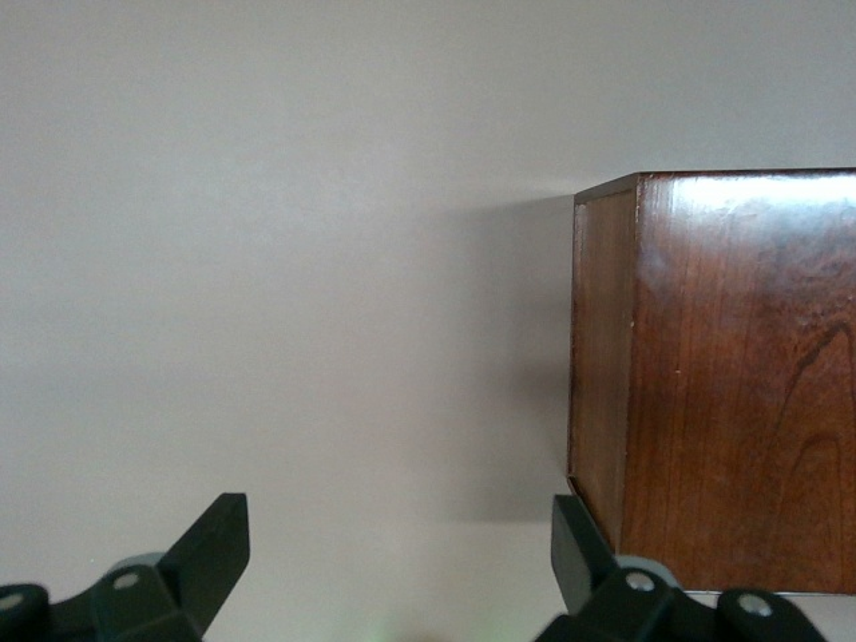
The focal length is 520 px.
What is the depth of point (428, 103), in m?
0.579
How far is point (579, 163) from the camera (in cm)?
58.3
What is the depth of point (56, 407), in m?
0.660
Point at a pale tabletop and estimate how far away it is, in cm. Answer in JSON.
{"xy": [268, 268], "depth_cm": 61.9}
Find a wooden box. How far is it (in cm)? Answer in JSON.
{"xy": [722, 388], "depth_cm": 40.3}
